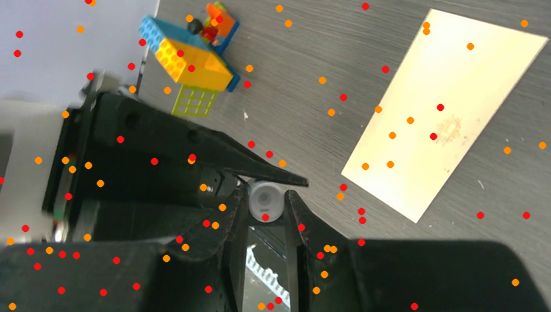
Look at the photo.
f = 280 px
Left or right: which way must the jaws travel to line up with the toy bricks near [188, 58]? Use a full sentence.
The toy bricks near [188, 58] lies to the gripper's left.
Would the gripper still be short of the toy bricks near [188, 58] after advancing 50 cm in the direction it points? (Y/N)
N
